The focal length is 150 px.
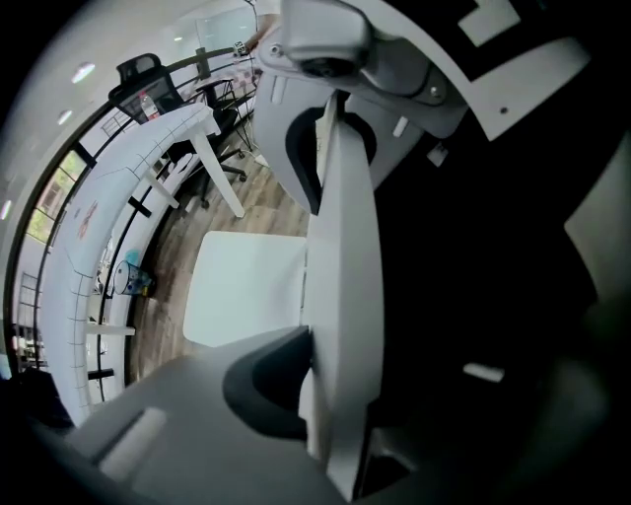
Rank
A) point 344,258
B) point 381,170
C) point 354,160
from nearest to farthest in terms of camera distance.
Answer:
point 344,258
point 354,160
point 381,170

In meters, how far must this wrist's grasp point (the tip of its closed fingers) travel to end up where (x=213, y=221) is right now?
1.186

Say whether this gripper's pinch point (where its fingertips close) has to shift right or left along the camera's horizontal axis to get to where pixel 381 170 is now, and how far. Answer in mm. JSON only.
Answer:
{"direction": "right", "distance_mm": 43}

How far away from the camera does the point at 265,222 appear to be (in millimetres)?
978

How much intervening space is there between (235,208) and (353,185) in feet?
3.325

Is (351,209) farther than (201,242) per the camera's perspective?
No

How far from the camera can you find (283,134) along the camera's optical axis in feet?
0.304

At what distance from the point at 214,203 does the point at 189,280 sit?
1.999 ft

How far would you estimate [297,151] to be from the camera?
10.3cm

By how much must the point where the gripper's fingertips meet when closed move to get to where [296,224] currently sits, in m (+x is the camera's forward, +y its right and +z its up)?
(0.886, -0.165, 0.239)

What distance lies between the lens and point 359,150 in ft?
0.285

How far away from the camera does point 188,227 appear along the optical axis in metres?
0.924

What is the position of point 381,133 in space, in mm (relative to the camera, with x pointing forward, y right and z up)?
(86, 44, 85)

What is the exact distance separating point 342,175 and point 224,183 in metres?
0.874

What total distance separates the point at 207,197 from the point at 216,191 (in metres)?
0.089

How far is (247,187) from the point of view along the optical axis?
1.073 m

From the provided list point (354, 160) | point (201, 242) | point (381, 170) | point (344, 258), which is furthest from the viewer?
point (201, 242)

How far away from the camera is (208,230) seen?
0.929 m

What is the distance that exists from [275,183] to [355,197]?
121.3cm

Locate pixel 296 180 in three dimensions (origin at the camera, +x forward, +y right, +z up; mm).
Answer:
(119, -20, 61)

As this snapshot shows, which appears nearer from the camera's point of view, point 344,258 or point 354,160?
point 344,258

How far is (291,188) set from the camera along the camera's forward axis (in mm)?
126

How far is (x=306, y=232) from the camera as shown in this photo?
979mm

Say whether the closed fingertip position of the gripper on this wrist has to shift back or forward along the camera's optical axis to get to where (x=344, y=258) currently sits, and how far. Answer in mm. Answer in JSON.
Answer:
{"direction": "back", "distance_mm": 49}

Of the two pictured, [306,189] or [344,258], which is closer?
[344,258]

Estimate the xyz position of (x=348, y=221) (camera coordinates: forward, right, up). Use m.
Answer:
(0.067, 0.014, 0.014)

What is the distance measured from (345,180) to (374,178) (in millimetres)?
54
